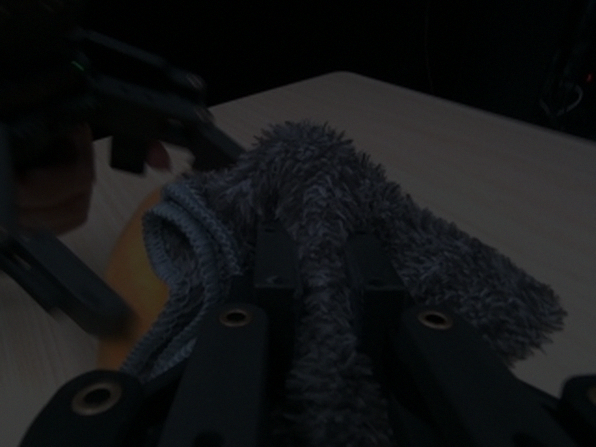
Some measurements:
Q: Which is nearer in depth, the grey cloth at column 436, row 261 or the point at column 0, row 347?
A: grey cloth at column 436, row 261
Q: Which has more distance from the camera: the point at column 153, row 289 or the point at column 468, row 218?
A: point at column 468, row 218
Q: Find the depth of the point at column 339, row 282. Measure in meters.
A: 0.08
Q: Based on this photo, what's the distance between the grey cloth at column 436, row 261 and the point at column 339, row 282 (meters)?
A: 0.03
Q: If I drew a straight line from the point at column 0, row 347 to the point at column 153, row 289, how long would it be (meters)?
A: 0.22
